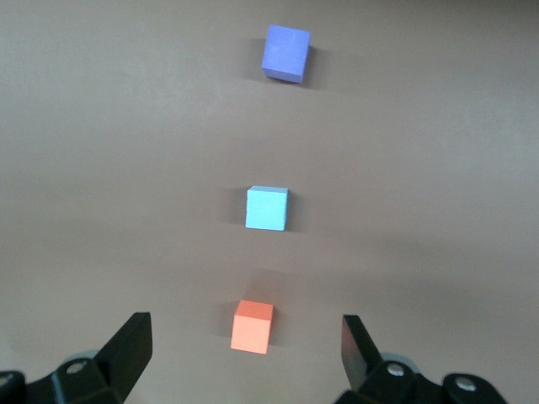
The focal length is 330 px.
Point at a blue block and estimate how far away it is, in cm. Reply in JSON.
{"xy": [287, 44], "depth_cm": 46.3}
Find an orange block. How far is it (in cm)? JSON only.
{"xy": [251, 326], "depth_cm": 54.8}
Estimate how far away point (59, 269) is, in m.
0.62
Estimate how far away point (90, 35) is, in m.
0.54
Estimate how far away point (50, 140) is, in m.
0.58
